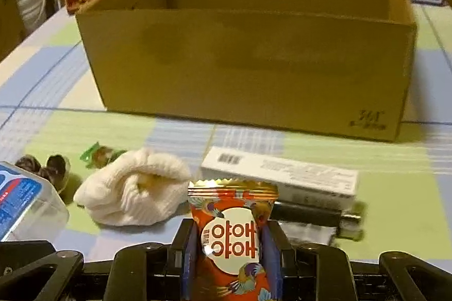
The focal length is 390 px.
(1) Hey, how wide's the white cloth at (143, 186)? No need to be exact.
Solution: 6 cm
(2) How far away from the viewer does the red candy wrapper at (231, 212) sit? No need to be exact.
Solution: 14 cm
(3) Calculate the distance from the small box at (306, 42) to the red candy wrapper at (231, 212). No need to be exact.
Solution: 22 cm
